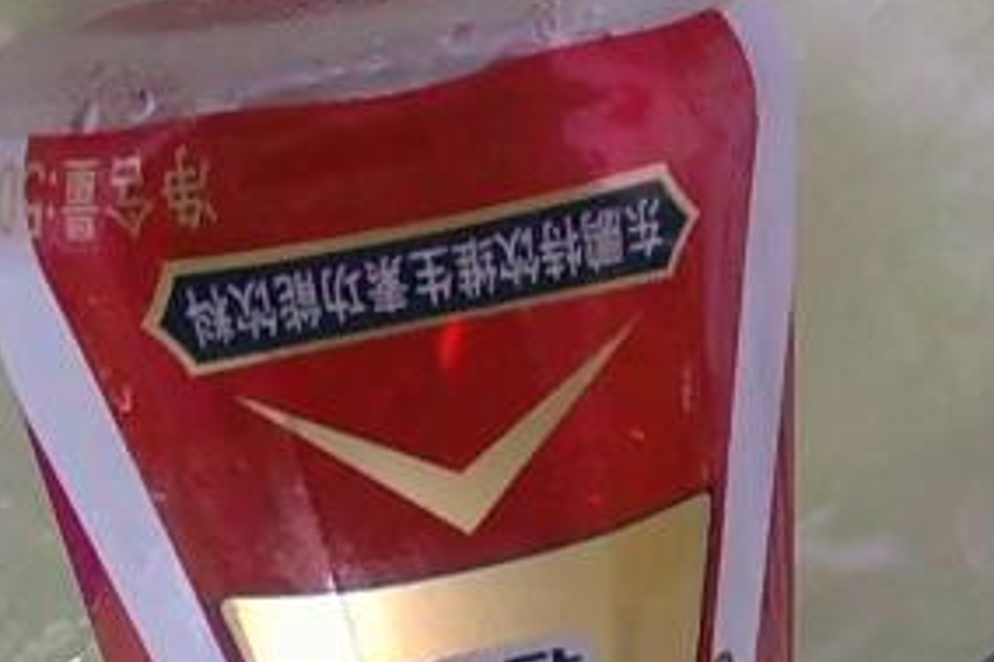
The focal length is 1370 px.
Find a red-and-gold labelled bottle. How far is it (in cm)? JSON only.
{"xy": [442, 628], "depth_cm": 10.7}
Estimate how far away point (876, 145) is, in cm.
16.8
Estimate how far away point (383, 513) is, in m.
0.102
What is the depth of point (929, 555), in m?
0.193
